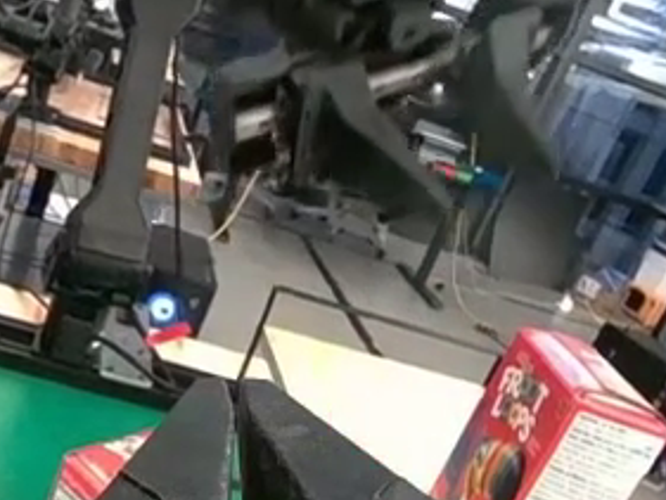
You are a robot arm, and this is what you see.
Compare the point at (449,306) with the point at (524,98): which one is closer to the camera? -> point at (524,98)
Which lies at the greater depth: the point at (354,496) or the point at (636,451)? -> point at (636,451)
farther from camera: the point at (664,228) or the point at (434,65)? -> point at (664,228)
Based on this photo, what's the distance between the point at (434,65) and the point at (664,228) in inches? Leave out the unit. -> 202.4
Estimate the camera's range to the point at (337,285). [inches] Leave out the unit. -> 162.2
